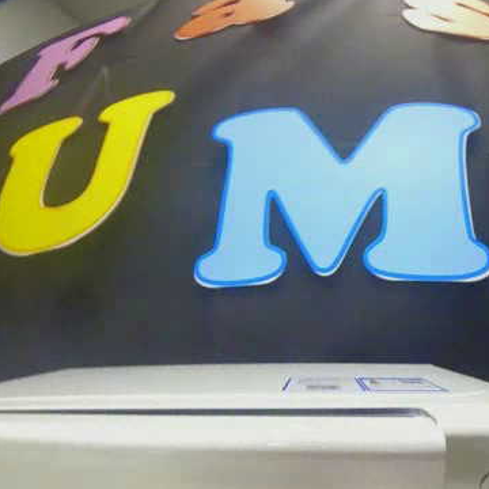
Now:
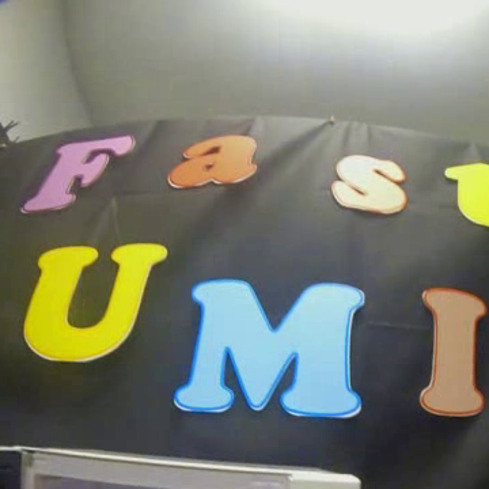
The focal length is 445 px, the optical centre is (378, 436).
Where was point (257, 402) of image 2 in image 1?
[325, 264]
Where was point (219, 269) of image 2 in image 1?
[251, 102]
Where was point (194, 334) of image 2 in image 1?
[220, 182]
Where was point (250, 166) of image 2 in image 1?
[285, 3]
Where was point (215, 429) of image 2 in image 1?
[262, 312]
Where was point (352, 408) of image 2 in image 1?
[480, 267]
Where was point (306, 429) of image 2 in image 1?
[407, 302]
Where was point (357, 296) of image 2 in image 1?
[469, 117]
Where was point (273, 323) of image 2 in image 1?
[341, 153]
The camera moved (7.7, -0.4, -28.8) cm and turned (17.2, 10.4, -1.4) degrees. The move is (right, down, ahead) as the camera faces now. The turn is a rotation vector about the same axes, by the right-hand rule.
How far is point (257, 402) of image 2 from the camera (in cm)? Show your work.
Match in image 1: (325, 264)
Lens distortion: too large to triangulate
Depth by eye: about 78.6 cm
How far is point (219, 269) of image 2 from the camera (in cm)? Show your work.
Match in image 1: (251, 102)
Lens distortion: too large to triangulate
Depth by eye: about 80.5 cm
